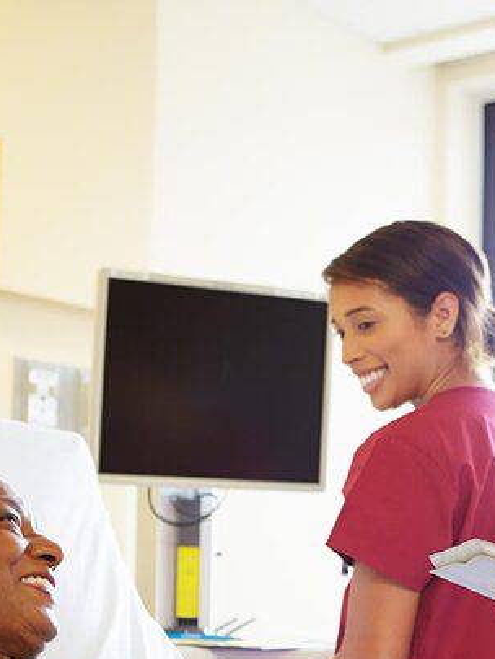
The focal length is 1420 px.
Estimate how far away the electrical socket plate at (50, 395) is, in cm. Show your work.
Endpoints: (13, 392), (87, 392)
Real size ≈ 16.4 cm
Size in pixels = 87 - 13 = 74 px
Distance from the camera = focal length * real size / size in pixels = 1420 * 16.4 / 74 = 314.7 cm
